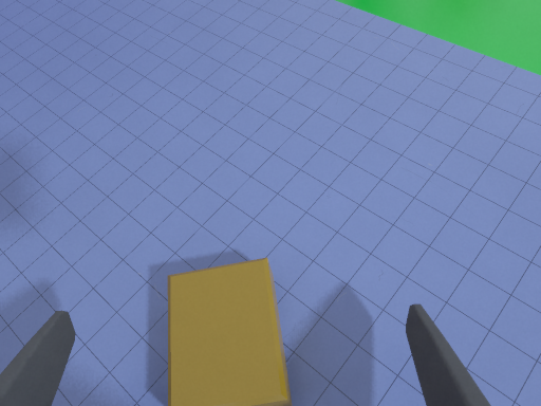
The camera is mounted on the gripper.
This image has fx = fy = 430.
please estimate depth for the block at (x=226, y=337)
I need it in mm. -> Somewhere near 126 millimeters.
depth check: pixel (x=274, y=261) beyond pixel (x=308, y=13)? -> Nope.
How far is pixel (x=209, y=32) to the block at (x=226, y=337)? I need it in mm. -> Approximately 170 millimeters.
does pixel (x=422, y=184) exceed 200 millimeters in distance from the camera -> Nope.
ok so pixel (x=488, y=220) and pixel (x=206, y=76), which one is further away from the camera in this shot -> The farther one is pixel (x=206, y=76).
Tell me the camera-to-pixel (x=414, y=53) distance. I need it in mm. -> Estimated at 203 millimeters.
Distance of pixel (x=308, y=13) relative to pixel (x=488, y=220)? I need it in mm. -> The distance is about 143 millimeters.
